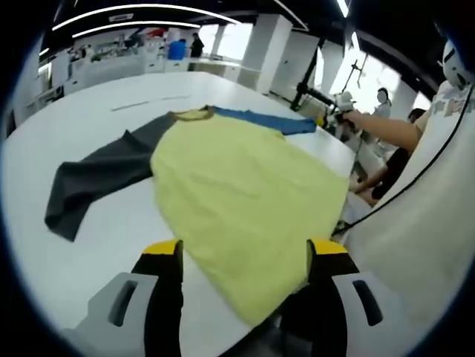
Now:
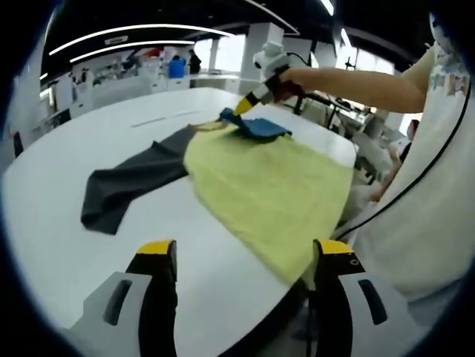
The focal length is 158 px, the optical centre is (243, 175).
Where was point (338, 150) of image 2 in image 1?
[333, 156]
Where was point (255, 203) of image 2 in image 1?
[224, 220]
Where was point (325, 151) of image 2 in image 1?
[318, 155]
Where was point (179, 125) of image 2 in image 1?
[160, 112]
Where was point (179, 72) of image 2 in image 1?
[179, 54]
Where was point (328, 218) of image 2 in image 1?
hidden
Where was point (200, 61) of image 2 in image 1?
[202, 45]
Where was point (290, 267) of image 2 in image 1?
[254, 304]
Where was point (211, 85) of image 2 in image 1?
[210, 70]
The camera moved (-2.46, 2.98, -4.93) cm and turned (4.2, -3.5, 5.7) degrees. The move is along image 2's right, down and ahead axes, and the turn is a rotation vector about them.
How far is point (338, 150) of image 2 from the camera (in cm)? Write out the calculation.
Same point in image 1: (333, 156)
Lens distortion: too large to triangulate
Depth by eye ≈ 48.2 cm
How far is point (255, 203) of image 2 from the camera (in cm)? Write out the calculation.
Same point in image 1: (224, 220)
Lens distortion: small
With the camera's turn undone = (224, 220) rotated by (-4.2, 3.5, -5.7) degrees = (239, 234)
Disparity in y = 234 - 203 = 31 px
Pixels from centre = 234 - 175 = 59 px
Depth = (focal length * move down - pixels from centre * move ahead) / disparity = (158 * 2.98 - 59 * (-4.93)) / 31 = (470.84 - (-290.87)) / 31 = 761.71 / 31 = 24.6 cm
